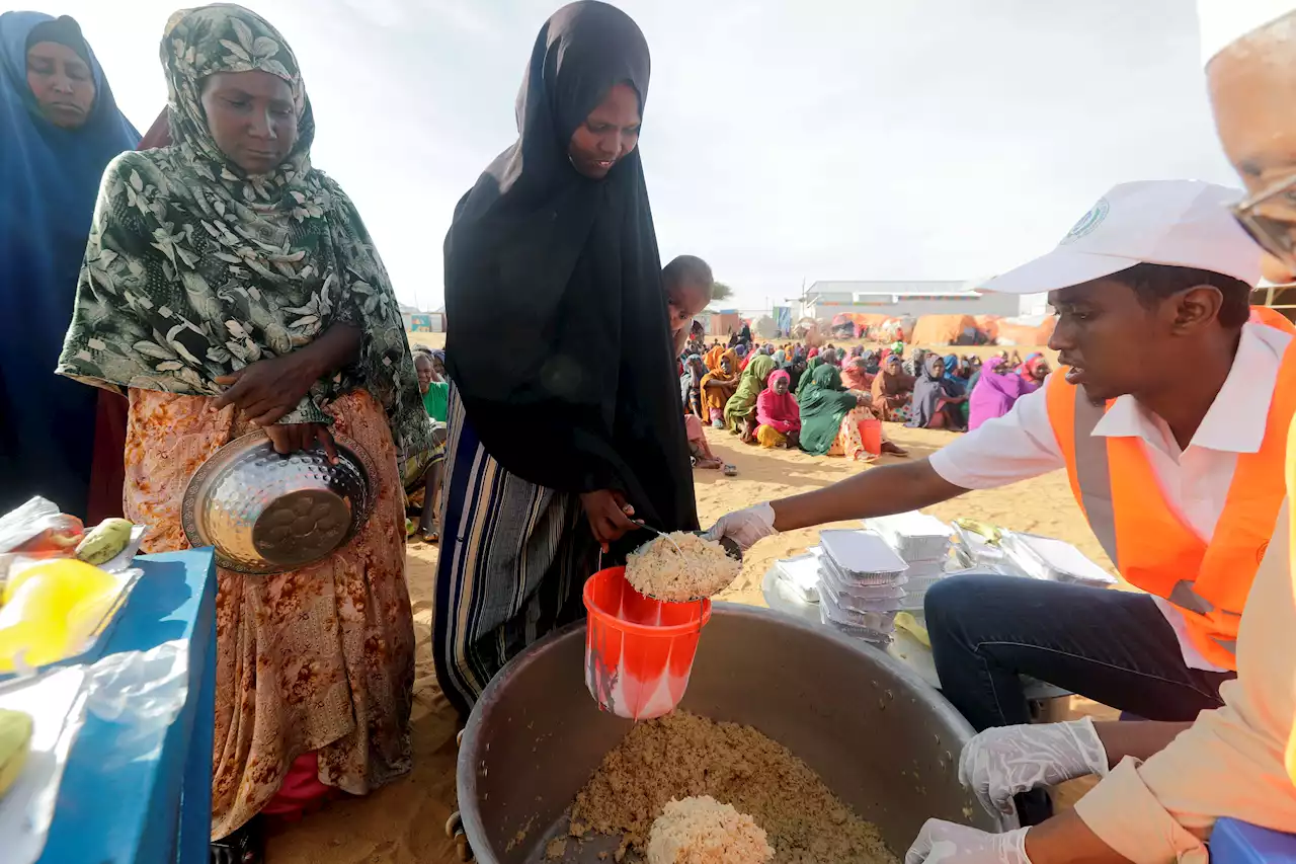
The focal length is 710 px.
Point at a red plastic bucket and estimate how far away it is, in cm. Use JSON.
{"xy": [638, 646], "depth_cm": 94.0}
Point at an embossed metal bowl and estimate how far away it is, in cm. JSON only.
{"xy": [277, 503], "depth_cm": 93.1}
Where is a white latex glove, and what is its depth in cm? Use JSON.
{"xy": [1029, 761], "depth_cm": 85.9}
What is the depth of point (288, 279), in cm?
101.8
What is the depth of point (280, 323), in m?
1.00
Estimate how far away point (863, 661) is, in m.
1.13
